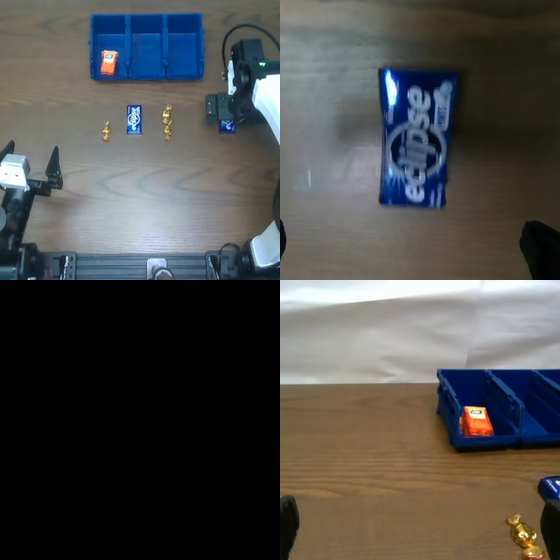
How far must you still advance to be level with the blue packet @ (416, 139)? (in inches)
1.6 inches
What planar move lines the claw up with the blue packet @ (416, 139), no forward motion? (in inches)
right 0.2 inches; up 0.6 inches
